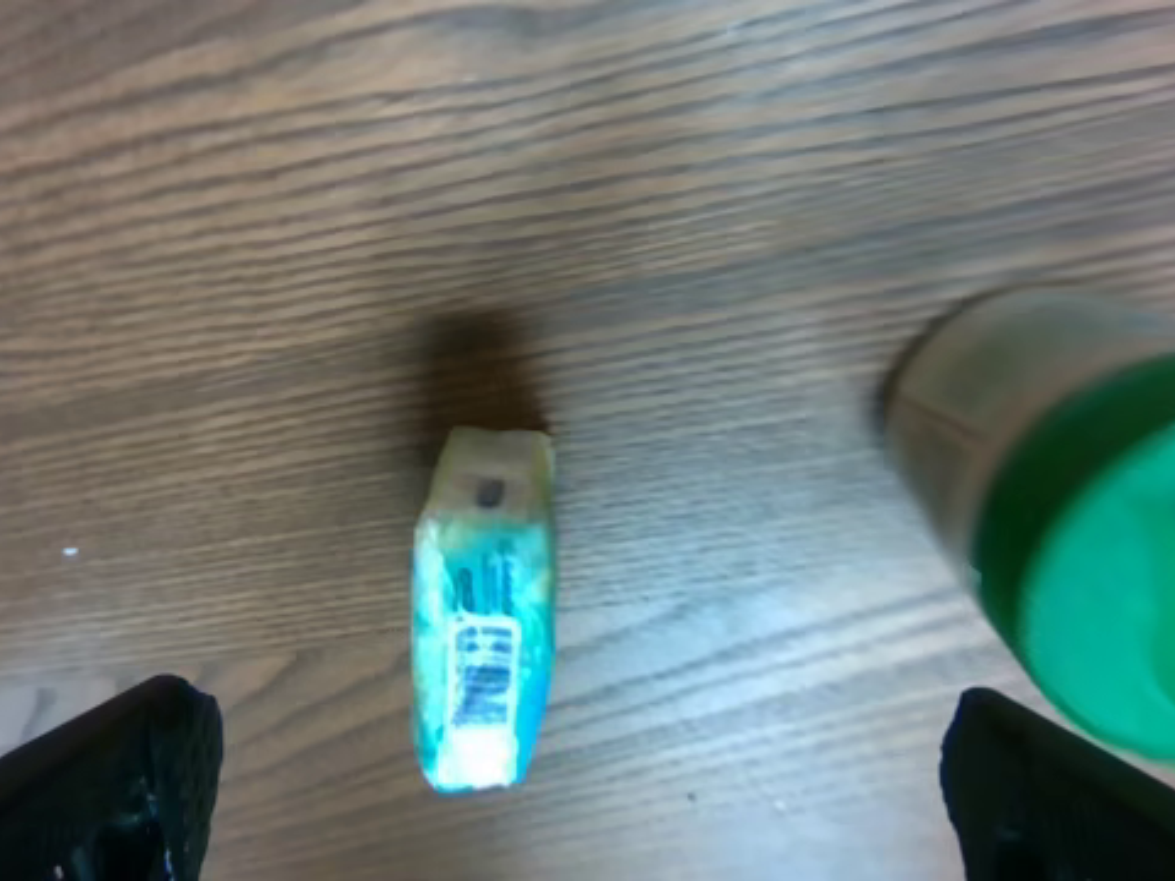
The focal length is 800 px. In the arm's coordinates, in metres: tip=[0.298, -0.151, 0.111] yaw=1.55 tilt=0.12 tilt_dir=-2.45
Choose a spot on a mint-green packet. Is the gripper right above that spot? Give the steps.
Mint-green packet: at (485, 524)
Spot straight below the gripper: (608, 409)
Error right in the image ≈ -0.023 m
Error up in the image ≈ -0.008 m
Image right, in the arm's axes = (cos(yaw), sin(yaw)) = (cos(1.55), sin(1.55)) = (0.021, 1.000)
Image up, in the arm's axes = (-sin(yaw), cos(yaw)) = (-1.000, 0.021)
Move = error right × image right + error up × image up = -0.023 × (0.021, 1.000) + (-0.008) × (-1.000, 0.021) = (0.008, -0.023) m
Target = tip + move = (0.298, -0.151) + (0.008, -0.023) = (0.306, -0.174) m
Length of the move = √(0.008² + (-0.023)²) = 0.024 m
Lined up (within 0.02 m)? 0.024 ≥ 0.02, so no
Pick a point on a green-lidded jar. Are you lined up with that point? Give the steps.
Green-lidded jar: at (1122, 451)
Spot straight below the gripper: (608, 409)
Error right in the image ≈ 0.081 m
Error up in the image ≈ 0.023 m (measured in the arm's xy plane; from this camera angle, the point appears below the landing spot)
Image right, in the arm's axes = (cos(yaw), sin(yaw)) = (cos(1.55), sin(1.55)) = (0.021, 1.000)
Image up, in the arm's axes = (-sin(yaw), cos(yaw)) = (-1.000, 0.021)
Move = error right × image right + error up × image up = 0.081 × (0.021, 1.000) + 0.023 × (-1.000, 0.021) = (-0.021, 0.081) m
Target = tip + move = (0.298, -0.151) + (-0.021, 0.081) = (0.277, -0.070) m
Length of the move = √((-0.021)² + 0.081²) = 0.084 m
Lined up (within 0.02 m)? 0.084 ≥ 0.02, so no
